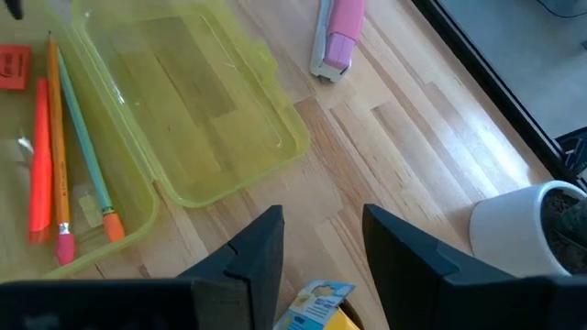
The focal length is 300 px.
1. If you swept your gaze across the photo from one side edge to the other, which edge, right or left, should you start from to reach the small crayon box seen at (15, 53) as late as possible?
right
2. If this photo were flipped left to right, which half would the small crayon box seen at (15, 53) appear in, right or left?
right
